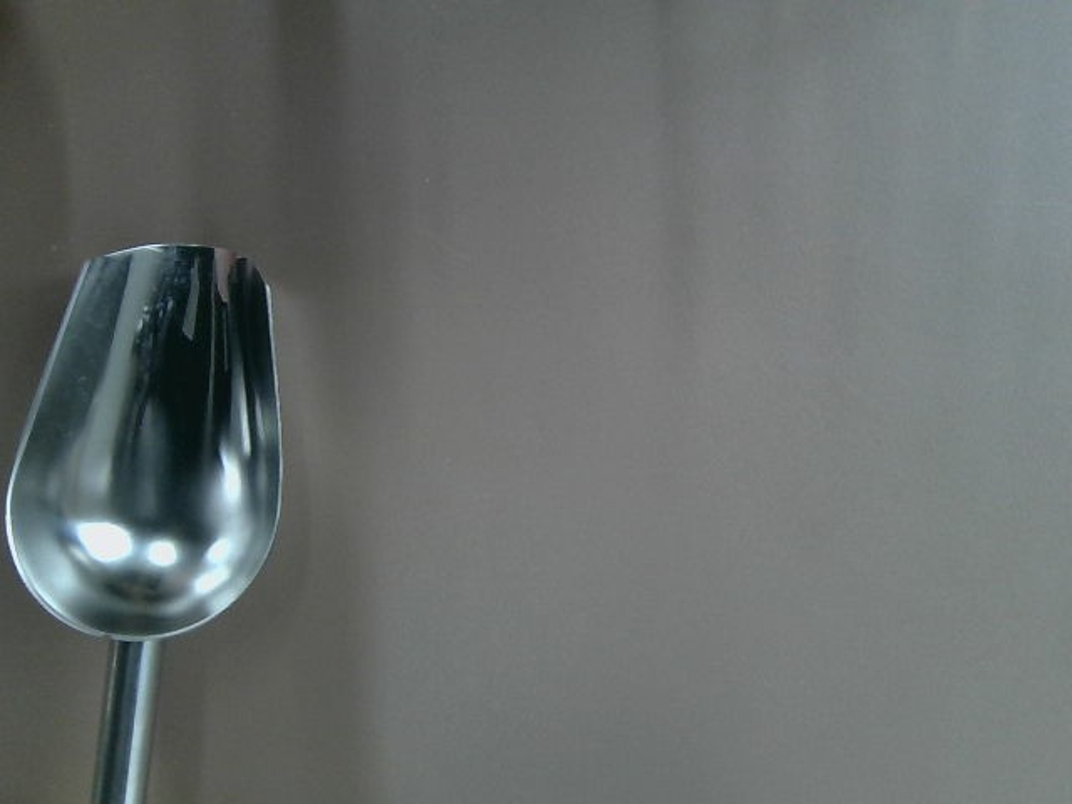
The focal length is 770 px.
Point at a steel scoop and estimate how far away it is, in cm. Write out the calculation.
Location: (143, 493)
Edges: (11, 487), (265, 554)
Apparent size = √((265 - 11)² + (554 - 487)²) = 263 px
Physical size ≈ 9.3 cm
Depth = focal length × physical size / apparent size = 770 × 9.3 / 263 = 27.2 cm
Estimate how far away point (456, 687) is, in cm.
33.4
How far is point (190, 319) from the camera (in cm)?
29.7
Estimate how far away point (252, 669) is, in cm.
32.9
